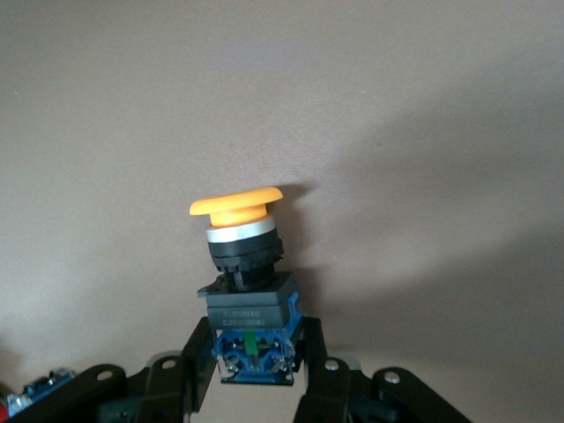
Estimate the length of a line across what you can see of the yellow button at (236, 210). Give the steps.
Physical span ≈ 1.2 cm
Opposite edges: (234, 193), (239, 224)
Span in the image = sqrt((239 - 234)^2 + (224 - 193)^2) = 31 px
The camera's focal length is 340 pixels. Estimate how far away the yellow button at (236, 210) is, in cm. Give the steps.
Distance from the camera = focal length * physical span / span in the image = 340 * 1.2 / 31 = 13.2 cm
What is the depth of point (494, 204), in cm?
13.4
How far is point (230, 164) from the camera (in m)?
0.166
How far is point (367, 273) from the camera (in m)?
0.153
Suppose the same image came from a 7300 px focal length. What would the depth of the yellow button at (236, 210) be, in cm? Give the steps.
Distance from the camera = focal length * physical span / span in the image = 7300 * 1.2 / 31 = 282.6 cm
